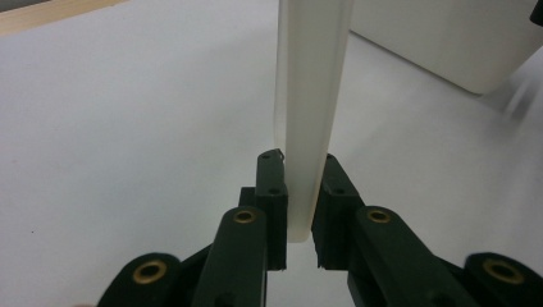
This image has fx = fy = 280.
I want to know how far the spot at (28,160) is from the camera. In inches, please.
It's 7.5 inches away.
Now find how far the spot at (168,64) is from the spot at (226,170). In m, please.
Approximately 0.138 meters.
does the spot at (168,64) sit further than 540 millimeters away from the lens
Nope
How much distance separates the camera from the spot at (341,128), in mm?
Close to 240 millimeters.
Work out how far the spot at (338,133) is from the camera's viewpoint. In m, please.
Roughly 0.237 meters from the viewpoint.
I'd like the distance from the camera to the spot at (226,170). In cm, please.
Roughly 20.2 centimeters from the viewpoint.
